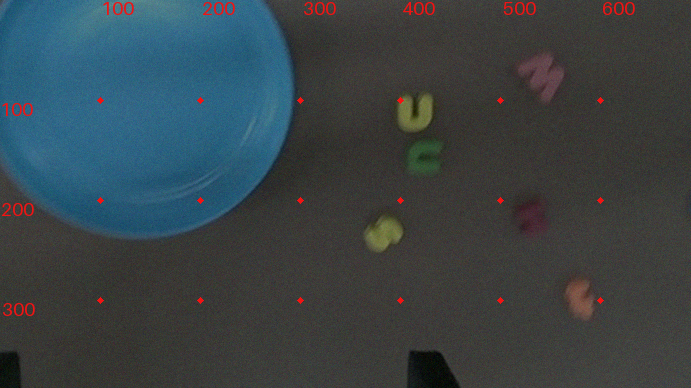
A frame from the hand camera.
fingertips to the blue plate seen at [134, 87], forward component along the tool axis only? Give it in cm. 27.9
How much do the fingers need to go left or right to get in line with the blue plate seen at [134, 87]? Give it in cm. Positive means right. -7.2
